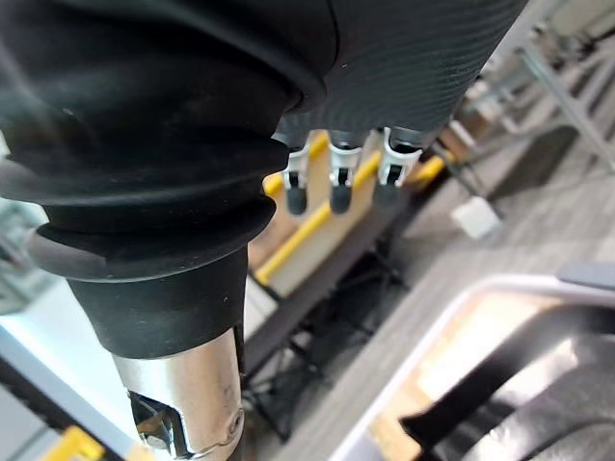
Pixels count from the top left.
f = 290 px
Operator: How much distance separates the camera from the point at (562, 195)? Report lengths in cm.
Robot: 118.4
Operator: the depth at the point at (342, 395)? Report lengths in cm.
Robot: 121.4
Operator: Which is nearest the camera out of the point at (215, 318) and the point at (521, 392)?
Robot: point at (215, 318)
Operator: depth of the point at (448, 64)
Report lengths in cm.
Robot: 7.9
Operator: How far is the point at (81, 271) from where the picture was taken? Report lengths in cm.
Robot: 5.9
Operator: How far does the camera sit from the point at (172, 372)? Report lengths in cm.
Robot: 7.8
